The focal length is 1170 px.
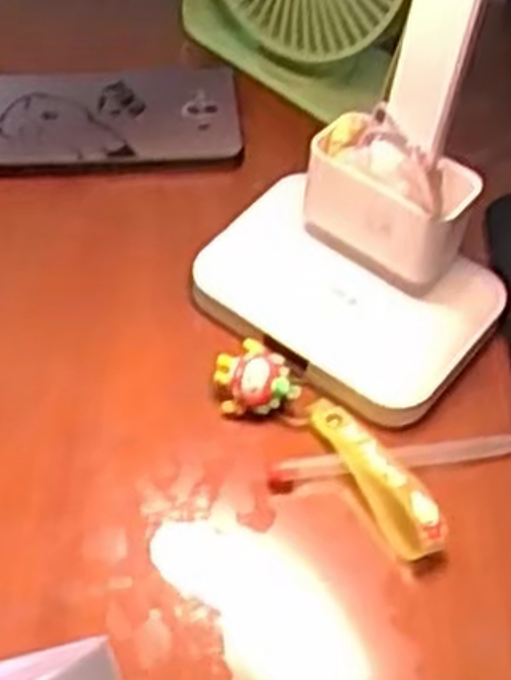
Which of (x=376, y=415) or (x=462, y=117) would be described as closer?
(x=376, y=415)

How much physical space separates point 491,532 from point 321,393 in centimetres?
10.2

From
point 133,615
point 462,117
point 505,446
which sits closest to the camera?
point 133,615

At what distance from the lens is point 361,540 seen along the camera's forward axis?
55.1 cm

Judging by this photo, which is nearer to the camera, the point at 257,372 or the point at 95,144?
the point at 257,372

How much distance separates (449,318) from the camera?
59.5cm

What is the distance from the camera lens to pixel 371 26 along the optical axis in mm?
639

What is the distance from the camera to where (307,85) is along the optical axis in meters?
0.72

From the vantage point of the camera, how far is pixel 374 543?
1.808 ft

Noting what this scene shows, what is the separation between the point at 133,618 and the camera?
0.52 meters

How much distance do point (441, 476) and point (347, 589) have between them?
0.234 feet

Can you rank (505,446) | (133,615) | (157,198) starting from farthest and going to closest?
(157,198) → (505,446) → (133,615)

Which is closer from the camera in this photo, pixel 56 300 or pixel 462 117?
pixel 56 300

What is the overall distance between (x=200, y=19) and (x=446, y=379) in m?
0.28

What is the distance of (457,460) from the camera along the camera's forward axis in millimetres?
570

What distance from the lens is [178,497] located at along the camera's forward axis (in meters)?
0.55

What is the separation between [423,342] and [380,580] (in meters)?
0.12

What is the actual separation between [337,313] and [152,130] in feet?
0.56

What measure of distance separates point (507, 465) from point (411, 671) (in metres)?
0.11

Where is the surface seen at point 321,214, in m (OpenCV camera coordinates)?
(0.033, -0.063, 0.594)

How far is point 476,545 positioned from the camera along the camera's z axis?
21.57 inches

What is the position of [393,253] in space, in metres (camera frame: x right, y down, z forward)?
(0.066, -0.042, 0.573)

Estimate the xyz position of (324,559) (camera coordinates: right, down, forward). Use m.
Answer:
(0.032, 0.102, 0.552)
